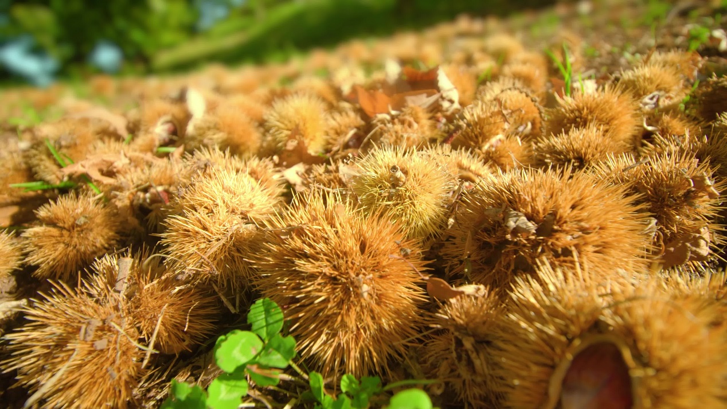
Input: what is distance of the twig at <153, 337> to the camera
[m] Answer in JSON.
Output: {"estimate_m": 0.168}
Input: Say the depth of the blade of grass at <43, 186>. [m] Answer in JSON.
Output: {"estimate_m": 0.255}
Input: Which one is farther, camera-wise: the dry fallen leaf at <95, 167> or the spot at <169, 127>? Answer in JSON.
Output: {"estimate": "spot at <169, 127>"}
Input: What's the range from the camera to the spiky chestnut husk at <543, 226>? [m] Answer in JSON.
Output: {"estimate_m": 0.164}
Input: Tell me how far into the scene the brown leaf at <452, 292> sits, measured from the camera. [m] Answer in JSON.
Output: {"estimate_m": 0.168}
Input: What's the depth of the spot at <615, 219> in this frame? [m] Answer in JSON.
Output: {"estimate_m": 0.161}
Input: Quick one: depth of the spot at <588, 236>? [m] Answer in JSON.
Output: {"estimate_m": 0.158}
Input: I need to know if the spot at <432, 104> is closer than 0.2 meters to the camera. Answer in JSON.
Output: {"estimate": false}
